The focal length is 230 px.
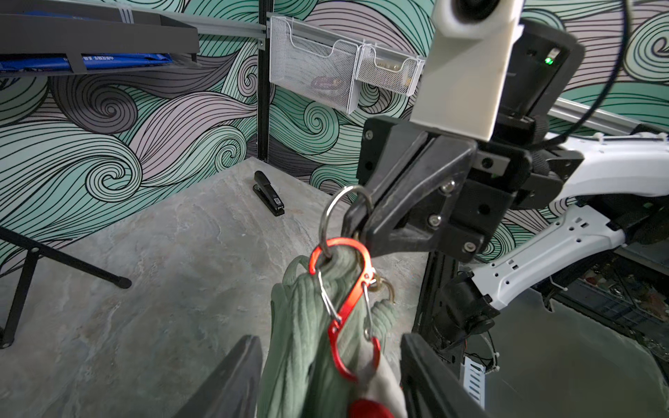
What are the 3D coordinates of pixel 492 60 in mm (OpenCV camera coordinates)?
(86, -76, 124)

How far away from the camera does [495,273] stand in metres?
0.411

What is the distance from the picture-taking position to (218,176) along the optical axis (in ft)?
2.516

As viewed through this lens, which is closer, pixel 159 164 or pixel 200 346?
pixel 200 346

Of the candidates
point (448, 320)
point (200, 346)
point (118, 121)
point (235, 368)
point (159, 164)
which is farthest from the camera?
point (159, 164)

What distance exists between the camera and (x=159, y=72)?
538 millimetres

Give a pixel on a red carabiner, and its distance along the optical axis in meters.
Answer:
(351, 296), 0.103 meters

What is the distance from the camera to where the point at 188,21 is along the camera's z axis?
51.6cm

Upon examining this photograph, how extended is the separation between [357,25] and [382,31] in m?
0.069

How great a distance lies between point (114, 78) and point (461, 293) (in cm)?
79.2

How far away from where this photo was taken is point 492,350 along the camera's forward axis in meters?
0.499

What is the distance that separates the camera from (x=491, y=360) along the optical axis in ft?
1.593

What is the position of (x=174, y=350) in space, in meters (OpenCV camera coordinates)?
(-0.260, 0.216, 0.392)

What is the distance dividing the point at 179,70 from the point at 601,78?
90.7 cm

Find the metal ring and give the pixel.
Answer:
(323, 220)

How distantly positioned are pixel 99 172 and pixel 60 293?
0.241 m

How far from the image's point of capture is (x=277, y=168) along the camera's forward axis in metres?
0.960

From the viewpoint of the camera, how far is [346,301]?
0.337 feet

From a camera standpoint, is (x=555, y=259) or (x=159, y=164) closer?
(x=555, y=259)

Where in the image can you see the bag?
[300, 326]
